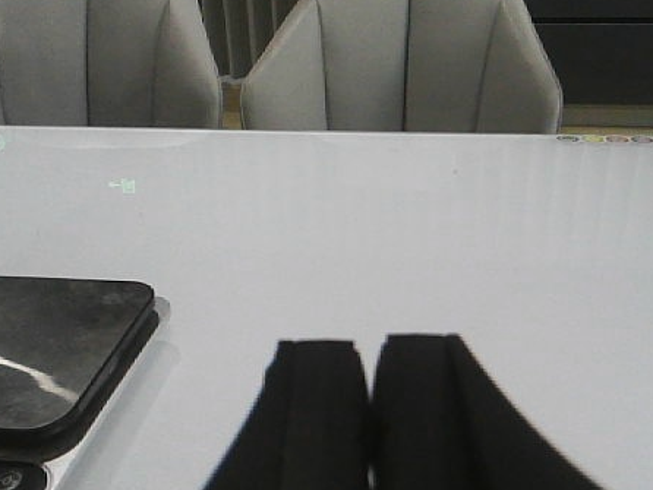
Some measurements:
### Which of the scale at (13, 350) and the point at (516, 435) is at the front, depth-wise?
Of the scale at (13, 350) and the point at (516, 435), the shallower in depth is the point at (516, 435).

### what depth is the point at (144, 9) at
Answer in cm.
In this image, the depth of the point at (144, 9) is roughly 113.7 centimeters.

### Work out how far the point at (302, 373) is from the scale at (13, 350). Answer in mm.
Taking depth into account, the point at (302, 373) and the scale at (13, 350) are 342 millimeters apart.

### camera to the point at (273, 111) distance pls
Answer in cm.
Seen from the camera, the point at (273, 111) lies at a depth of 108.5 centimeters.

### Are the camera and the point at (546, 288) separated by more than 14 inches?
Yes.

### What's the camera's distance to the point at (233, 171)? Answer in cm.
The point at (233, 171) appears at a camera distance of 76.1 centimeters.

